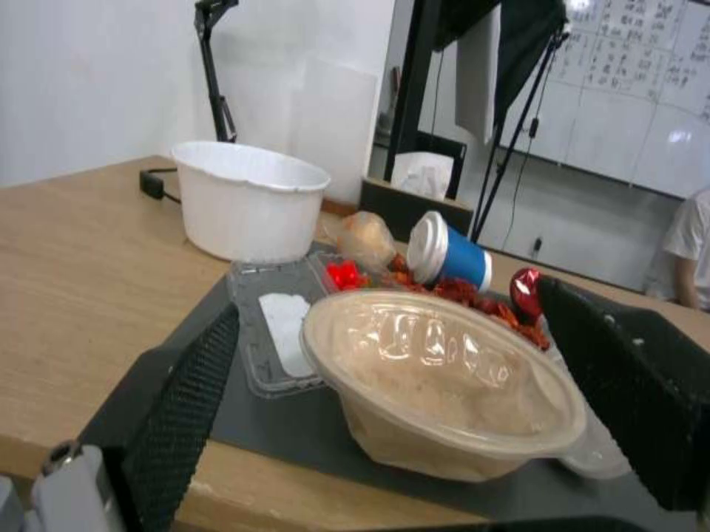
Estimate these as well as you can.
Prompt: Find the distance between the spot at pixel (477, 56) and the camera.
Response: 1.26 m

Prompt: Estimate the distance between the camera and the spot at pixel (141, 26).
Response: 0.74 m

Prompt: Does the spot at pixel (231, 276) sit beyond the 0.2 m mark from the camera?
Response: yes

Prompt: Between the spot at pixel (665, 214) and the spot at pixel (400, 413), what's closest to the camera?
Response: the spot at pixel (400, 413)

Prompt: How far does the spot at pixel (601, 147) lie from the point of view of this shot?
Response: 2.38 m

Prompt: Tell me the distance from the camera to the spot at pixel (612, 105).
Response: 2.30 m

